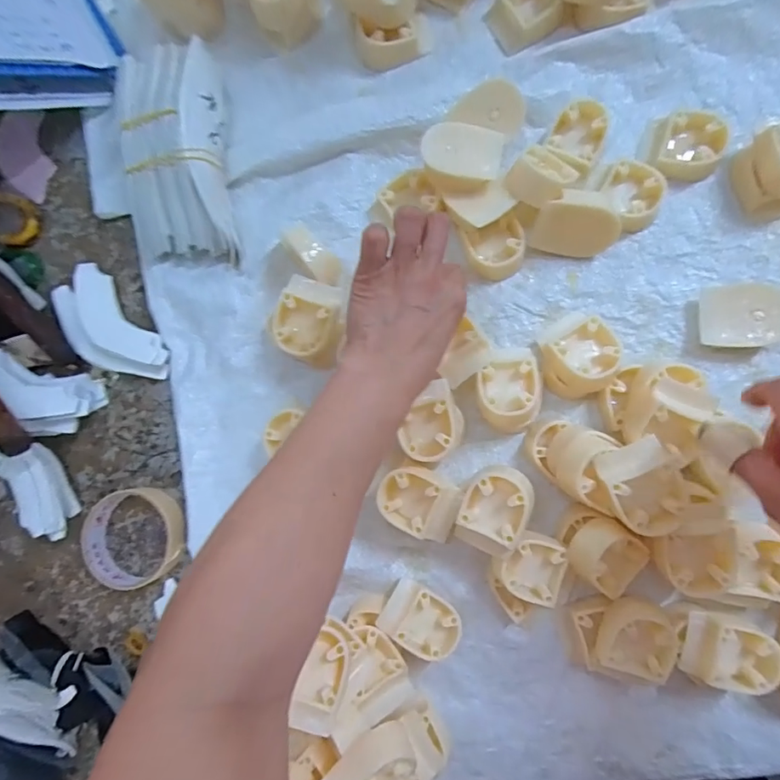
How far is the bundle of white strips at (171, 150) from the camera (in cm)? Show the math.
Edge pixels: (165, 44), (187, 257)
Physical size ≈ 18.8 cm
Apparent size = √((187 - 165)² + (257 - 44)²) = 214 px
Focal length ≈ 470 px
Depth = focal length × physical size / apparent size = 470 × 18.8 / 214 = 41.3 cm
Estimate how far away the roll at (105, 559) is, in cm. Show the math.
Edge pixels: (80, 538), (184, 538)
Physical size ≈ 9.3 cm
Apparent size = 184 - 80 = 104 px
Depth = focal length × physical size / apparent size = 470 × 9.3 / 104 = 42.0 cm
